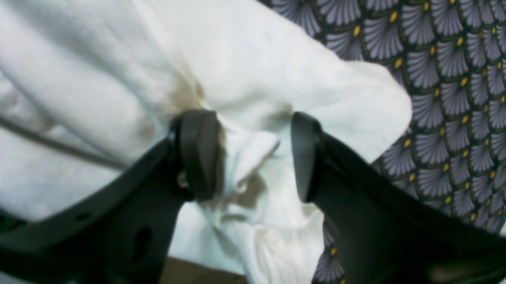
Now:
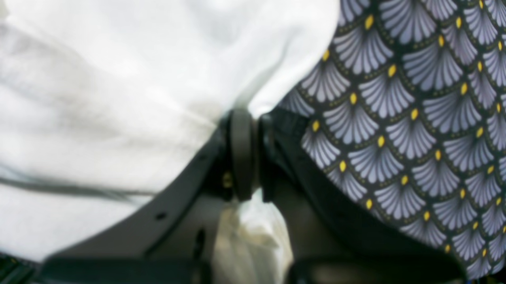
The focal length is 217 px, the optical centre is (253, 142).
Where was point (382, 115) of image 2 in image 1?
[391, 172]
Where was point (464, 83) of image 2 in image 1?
[445, 164]
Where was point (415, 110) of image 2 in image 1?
[412, 174]
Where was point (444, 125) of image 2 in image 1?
[425, 189]
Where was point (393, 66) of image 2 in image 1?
[409, 140]
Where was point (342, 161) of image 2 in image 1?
hidden
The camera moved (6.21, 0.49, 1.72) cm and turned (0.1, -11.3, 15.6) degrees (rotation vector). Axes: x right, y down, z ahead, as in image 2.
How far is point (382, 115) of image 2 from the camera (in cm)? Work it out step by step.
Same point in image 1: (391, 172)
Lens distortion: small
Without the rotation = (391, 172) rotated by (-0.1, 11.3, -15.6) degrees = (464, 126)
Shift in x = 464 - 382 = 82 px
Pixels from centre = 464 - 253 = 211 px
Depth = (focal length · move right - pixels from centre · move ahead) / shift = (217 · 6.21 - 211 · 1.72) / 82 = (1347.57 - 362.92) / 82 = 984.65 / 82 = 12.0 cm
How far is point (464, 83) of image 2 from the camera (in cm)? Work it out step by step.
Same point in image 1: (445, 164)
Lens distortion: small
Without the rotation = (445, 164) rotated by (-0.1, 11.3, -15.6) degrees = (537, 98)
Shift in x = 537 - 464 = 73 px
Pixels from centre = 537 - 253 = 284 px
Depth = (focal length · move right - pixels from centre · move ahead) / shift = (217 · 6.21 - 284 · 1.72) / 73 = (1347.57 - 488.48) / 73 = 859.09 / 73 = 11.8 cm
